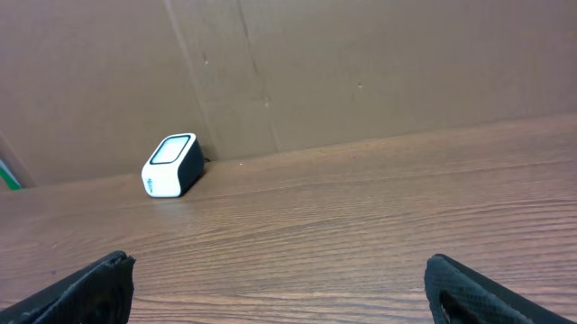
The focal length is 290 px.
Query: Need depth of pixel (x=463, y=230) from the camera. Answer in a sentence.
Result: It's about 13.0 inches away.
Query: Need depth of pixel (x=416, y=24) from the camera. Answer in a sentence.
Result: It's about 19.6 inches away.
Query: Need depth of pixel (x=55, y=68) from the camera. Answer in a sentence.
Result: It's about 26.4 inches away.
Query: Need depth of pixel (x=290, y=54) from the camera. Answer in a sentence.
Result: It's about 22.0 inches away.
Query: Need depth of pixel (x=388, y=300) from the camera. Answer in a sentence.
Result: It's about 10.9 inches away.
Query: Need depth of pixel (x=41, y=247) from the camera. Answer in a sentence.
Result: It's about 20.3 inches away.
Query: depth of pixel (x=428, y=229)
Tell me briefly.
Result: Looks like 13.6 inches.
